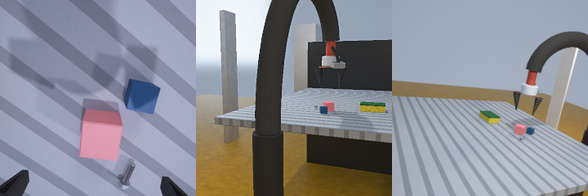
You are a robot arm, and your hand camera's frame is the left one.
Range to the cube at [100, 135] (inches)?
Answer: 6.6 in.
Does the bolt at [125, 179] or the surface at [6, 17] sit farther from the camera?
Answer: The bolt at [125, 179].
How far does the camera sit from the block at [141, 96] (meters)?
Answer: 0.169 m.
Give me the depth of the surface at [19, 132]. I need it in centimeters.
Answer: 21.7 cm.
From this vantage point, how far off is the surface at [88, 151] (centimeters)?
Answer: 17.4 cm.
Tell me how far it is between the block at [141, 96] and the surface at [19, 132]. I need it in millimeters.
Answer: 158 mm.
